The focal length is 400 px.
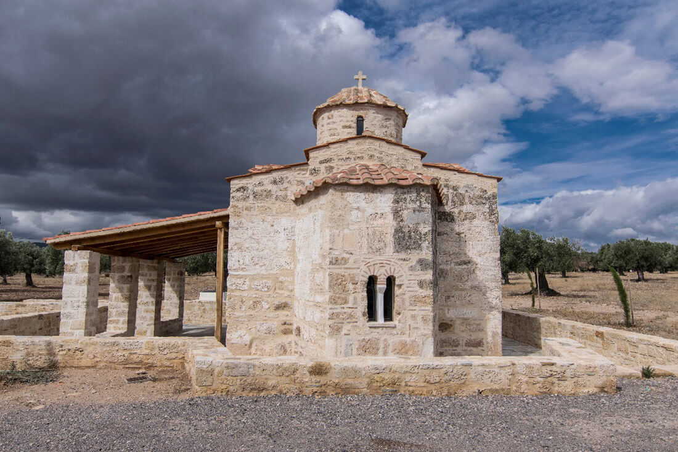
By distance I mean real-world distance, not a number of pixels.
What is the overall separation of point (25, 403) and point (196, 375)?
7.00ft

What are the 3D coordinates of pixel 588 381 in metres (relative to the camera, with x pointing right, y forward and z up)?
(3.05, 4.94, -1.90)

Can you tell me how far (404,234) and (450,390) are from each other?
237 centimetres

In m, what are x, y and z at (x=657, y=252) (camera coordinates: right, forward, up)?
(29.47, 37.25, -2.45)

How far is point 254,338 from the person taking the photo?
7613 mm

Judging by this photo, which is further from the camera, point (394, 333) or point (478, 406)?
point (394, 333)

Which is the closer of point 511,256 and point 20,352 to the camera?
point 20,352

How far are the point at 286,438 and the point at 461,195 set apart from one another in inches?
232

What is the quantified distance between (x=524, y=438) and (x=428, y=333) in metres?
2.48

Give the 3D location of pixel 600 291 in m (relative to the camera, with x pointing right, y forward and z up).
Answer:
(18.19, 28.09, -4.60)

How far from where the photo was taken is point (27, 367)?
6.21 meters

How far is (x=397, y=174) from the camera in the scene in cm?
655

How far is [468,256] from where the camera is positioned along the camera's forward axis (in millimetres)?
8016

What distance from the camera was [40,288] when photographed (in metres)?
30.8

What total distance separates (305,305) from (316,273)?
715 millimetres

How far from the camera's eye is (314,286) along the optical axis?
6.52 meters

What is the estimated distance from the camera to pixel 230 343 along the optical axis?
25.0 feet

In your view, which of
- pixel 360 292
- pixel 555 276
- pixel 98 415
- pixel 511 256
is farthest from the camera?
pixel 555 276

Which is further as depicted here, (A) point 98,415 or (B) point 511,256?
(B) point 511,256

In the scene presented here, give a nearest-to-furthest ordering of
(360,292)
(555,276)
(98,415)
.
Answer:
(98,415), (360,292), (555,276)

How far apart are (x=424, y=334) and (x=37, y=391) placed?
5.40m

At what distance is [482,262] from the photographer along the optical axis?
8.02m

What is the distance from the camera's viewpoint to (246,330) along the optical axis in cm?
763
